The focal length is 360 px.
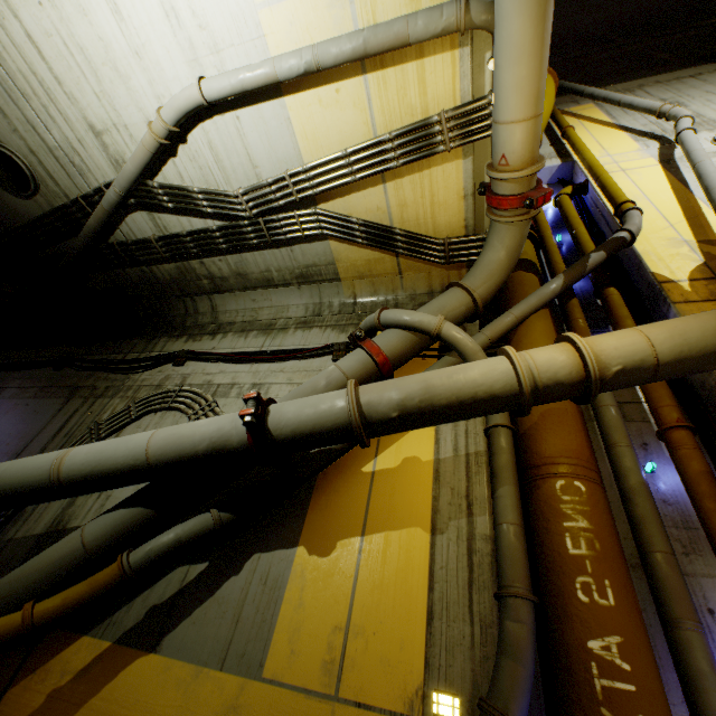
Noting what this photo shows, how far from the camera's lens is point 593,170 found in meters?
7.09

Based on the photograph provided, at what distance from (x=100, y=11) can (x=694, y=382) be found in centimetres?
825

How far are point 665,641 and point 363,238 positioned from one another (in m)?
5.45

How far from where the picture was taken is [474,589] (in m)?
3.02

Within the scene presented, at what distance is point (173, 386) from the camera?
5949 mm

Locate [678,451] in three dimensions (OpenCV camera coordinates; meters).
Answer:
(3.12, 0.91, 3.48)

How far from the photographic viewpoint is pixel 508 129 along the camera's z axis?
3809 mm

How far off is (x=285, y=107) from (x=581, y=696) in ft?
20.5

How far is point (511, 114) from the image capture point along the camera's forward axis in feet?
12.2

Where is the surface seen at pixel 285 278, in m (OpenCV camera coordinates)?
(-1.30, -1.44, 6.44)

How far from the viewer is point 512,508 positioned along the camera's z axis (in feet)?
10.4

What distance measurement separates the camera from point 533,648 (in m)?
2.52

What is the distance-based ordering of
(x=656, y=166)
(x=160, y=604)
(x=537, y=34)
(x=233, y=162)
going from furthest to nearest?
1. (x=656, y=166)
2. (x=233, y=162)
3. (x=160, y=604)
4. (x=537, y=34)

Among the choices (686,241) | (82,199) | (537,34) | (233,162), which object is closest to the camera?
(537,34)

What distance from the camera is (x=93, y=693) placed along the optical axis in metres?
3.14

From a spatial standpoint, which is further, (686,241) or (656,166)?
(656,166)

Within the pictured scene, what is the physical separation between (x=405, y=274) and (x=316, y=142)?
232cm

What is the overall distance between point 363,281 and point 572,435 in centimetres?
393

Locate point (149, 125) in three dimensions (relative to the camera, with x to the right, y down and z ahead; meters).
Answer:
(-2.77, -3.09, 4.76)

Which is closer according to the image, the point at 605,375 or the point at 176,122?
the point at 605,375

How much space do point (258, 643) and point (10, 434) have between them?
19.5ft

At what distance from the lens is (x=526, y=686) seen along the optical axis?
2381mm
